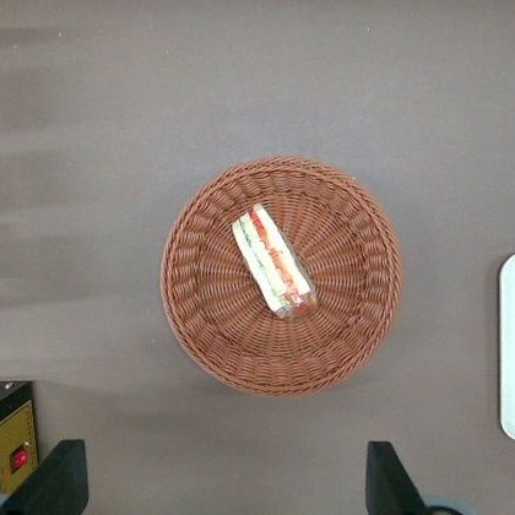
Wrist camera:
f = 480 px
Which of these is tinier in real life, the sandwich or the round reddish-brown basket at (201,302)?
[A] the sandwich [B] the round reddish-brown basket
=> [A] the sandwich
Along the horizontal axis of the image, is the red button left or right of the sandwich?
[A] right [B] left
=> [B] left
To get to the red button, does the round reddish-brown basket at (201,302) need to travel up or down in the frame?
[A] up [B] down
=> [B] down
